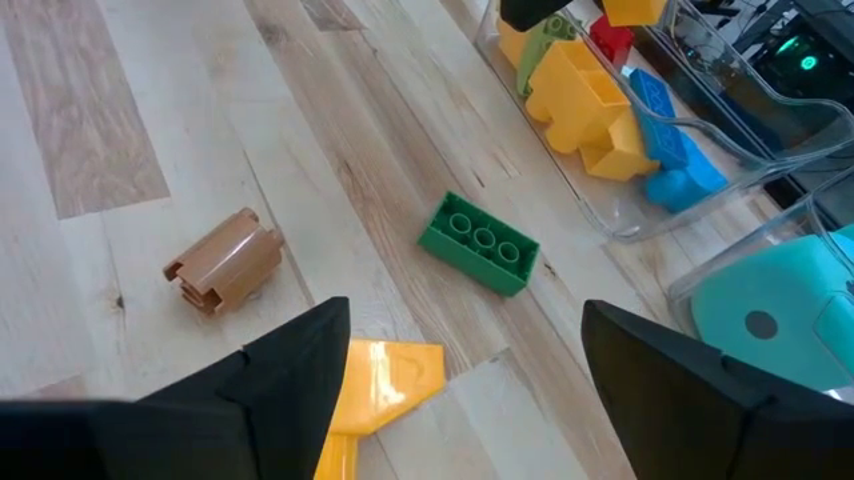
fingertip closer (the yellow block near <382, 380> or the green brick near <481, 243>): The yellow block
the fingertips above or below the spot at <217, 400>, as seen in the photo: Above
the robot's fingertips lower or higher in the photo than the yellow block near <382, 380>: Higher
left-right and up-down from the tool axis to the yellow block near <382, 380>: Left by 2.9 cm / down by 6.0 cm
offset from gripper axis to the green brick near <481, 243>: Right by 2.1 cm / down by 3.5 cm
